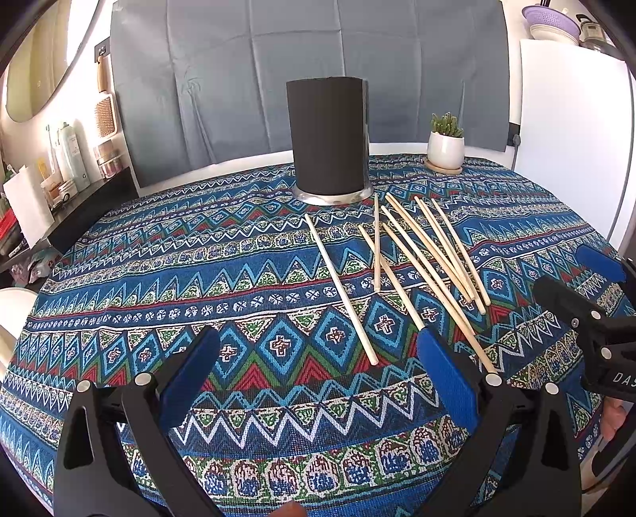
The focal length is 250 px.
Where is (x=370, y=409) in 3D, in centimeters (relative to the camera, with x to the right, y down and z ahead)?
(2.9, 8.2, 11.4)

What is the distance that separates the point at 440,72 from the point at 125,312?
2.643 ft

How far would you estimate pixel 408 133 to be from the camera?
0.562m

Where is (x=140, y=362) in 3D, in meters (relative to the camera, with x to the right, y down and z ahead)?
(-0.133, 0.078, 0.139)

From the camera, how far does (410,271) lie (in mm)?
200

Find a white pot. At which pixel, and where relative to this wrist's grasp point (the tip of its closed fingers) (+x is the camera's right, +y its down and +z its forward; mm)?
[445, 149], offset (245, -242, 254)

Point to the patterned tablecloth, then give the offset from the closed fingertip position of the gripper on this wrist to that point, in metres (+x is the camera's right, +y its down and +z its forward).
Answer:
(159,278), offset (-0.161, -0.014, 0.084)

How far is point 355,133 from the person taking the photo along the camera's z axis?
0.873ft

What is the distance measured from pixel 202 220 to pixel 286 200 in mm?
121

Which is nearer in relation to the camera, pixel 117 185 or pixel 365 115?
pixel 365 115

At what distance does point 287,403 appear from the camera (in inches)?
4.73

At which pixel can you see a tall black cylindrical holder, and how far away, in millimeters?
[328, 135], 262 millimeters

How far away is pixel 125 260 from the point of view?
0.814ft

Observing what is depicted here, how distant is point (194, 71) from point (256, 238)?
489mm

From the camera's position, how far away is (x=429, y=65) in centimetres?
44.0

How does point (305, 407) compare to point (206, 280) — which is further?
point (206, 280)

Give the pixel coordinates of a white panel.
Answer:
(572,139)

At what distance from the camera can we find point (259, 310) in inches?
6.95

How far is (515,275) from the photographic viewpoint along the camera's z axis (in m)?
0.181

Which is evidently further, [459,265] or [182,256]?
[182,256]

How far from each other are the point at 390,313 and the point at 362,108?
0.239 meters
